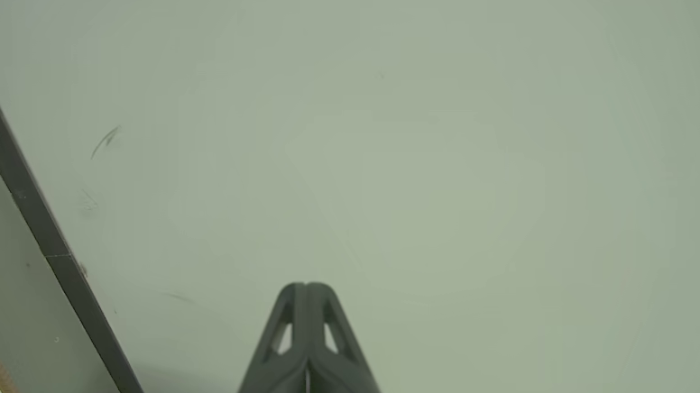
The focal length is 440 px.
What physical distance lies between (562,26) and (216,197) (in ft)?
1.452

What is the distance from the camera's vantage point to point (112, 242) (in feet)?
2.016

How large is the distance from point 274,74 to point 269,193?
0.493ft

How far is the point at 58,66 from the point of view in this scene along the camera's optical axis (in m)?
0.506

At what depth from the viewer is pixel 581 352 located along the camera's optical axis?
67.0cm

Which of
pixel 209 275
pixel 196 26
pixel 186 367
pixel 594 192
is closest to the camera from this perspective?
pixel 196 26

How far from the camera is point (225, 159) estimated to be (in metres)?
0.554

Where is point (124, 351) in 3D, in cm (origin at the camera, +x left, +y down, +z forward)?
(39.1, 26.8, 71.6)

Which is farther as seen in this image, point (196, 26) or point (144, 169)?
point (144, 169)

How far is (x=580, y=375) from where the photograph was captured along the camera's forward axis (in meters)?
0.691

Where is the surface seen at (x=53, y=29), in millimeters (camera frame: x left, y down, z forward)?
(338, -193, 488)

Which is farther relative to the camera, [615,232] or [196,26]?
[615,232]

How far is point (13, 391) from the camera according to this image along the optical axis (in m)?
0.374

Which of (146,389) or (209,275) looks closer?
(209,275)

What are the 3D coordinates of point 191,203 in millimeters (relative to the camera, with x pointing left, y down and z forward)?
(213, 9, 583)

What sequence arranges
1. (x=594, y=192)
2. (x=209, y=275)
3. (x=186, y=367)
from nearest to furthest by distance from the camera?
(x=594, y=192), (x=209, y=275), (x=186, y=367)

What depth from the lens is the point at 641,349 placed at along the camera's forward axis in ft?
2.182

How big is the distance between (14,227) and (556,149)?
2.345ft

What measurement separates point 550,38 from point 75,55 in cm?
52.8

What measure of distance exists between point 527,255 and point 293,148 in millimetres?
339

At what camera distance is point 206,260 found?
62.4 centimetres

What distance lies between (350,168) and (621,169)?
31.8 centimetres

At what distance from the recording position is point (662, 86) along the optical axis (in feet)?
1.641
